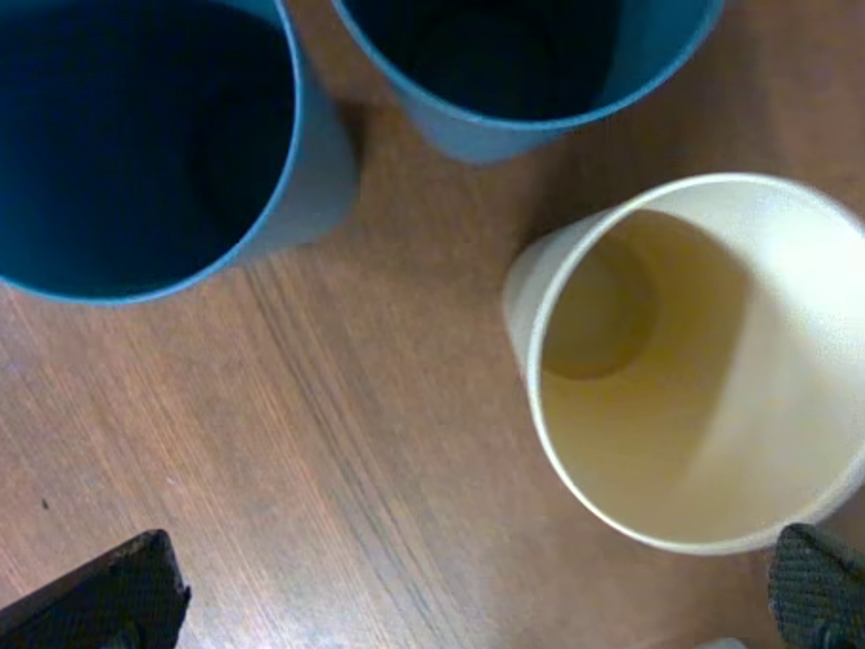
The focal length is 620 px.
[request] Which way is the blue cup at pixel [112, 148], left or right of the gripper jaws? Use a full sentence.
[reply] Aligning the TCP with the blue cup at pixel [112, 148] requires a shift to the left.
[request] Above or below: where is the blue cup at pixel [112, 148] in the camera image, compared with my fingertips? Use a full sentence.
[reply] The blue cup at pixel [112, 148] appears above the fingertips in the camera image.
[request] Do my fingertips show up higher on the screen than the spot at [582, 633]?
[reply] Yes.
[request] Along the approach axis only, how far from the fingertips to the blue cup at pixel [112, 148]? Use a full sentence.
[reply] Projected onto the approach axis, the distance from the fingertips to the blue cup at pixel [112, 148] comes to 0.142 m.
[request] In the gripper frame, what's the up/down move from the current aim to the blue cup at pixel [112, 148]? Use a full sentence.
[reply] To bring the jaws onto the blue cup at pixel [112, 148] vertically in the wrist view, the gripper should travel 0.041 m up.
